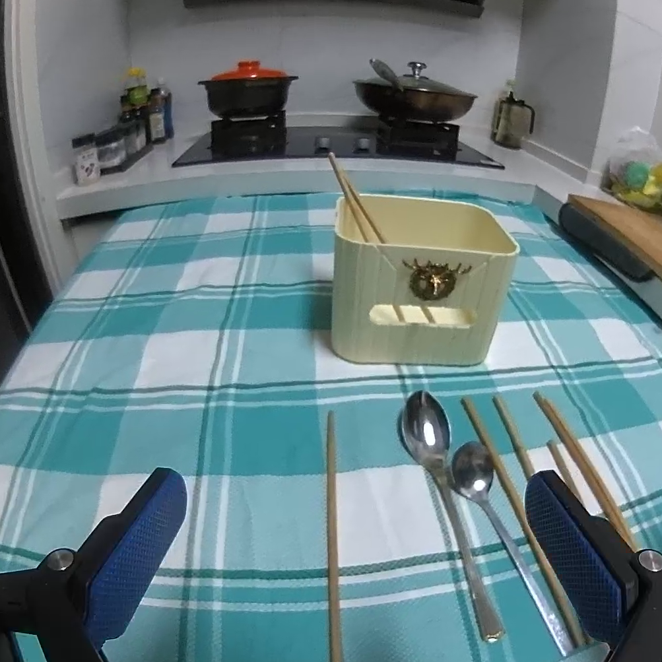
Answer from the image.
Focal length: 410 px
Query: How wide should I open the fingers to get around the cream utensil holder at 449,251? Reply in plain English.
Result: The estimated width of the cream utensil holder at 449,251 is 15 cm.
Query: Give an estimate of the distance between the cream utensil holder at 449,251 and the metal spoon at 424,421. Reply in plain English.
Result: The cream utensil holder at 449,251 and the metal spoon at 424,421 sit about 13 cm from each other.
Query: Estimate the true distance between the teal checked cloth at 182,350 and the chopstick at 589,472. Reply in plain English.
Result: Between the teal checked cloth at 182,350 and the chopstick at 589,472, the distance is 39 cm.
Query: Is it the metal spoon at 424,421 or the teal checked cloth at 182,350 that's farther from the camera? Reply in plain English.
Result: Of the pair the metal spoon at 424,421 and the teal checked cloth at 182,350, the one farther out is the teal checked cloth.
